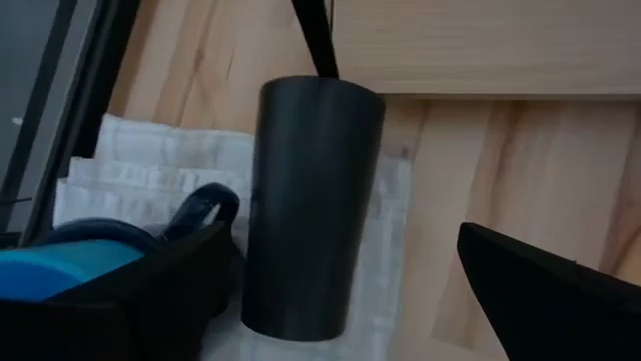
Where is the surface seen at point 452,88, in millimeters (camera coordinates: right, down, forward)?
(81, -59, 201)

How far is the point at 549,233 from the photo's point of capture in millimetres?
226

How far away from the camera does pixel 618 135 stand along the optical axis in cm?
22.1

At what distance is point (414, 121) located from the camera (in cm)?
23.9

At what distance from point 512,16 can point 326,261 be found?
0.186 m

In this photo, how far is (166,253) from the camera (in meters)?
0.080

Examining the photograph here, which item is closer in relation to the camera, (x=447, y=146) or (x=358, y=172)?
(x=358, y=172)

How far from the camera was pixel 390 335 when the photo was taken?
0.234m

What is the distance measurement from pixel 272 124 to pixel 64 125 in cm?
19.1

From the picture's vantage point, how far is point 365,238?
22.6 centimetres

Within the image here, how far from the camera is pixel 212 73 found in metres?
0.257

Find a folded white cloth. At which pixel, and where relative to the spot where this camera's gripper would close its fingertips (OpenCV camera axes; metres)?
(150,164), offset (-0.143, -0.033, 0.139)

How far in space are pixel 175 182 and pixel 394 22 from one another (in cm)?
19.1

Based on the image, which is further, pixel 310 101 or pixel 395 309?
pixel 395 309

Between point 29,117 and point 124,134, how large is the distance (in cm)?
8.0

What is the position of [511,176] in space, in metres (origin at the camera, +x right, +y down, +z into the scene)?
(0.134, -0.005, 0.229)

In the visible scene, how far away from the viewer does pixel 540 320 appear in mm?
73

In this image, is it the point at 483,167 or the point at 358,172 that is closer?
the point at 358,172

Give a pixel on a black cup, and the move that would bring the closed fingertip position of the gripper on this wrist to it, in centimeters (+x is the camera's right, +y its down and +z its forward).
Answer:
(311,210), offset (-1.6, -0.5, 6.3)
